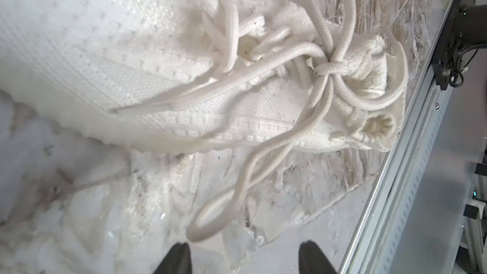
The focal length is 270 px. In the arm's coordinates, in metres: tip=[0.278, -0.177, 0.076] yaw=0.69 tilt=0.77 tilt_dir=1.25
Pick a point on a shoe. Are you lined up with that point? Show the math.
Shoe: pixel (91, 8)
Where the gripper would land if lowered straight down: (172, 197)
Offset right in the picture ≈ -0.041 m
Offset up in the picture ≈ 0.079 m
Picture right, in the arm's axes = (cos(yaw), sin(yaw)) = (cos(0.69), sin(0.69)) = (0.771, 0.637)
Picture up, in the arm's axes = (-sin(yaw), cos(yaw)) = (-0.637, 0.771)
Move = offset right × picture right + offset up × picture up = -0.041 × (0.771, 0.637) + 0.079 × (-0.637, 0.771) = (-0.082, 0.035) m
Goal = tip + move = (0.278, -0.177) + (-0.082, 0.035) = (0.196, -0.142) m
Length of the move = √((-0.082)² + 0.035²) = 0.089 m
Lined up (within 0.02 m)? 0.089 ≥ 0.02, so no
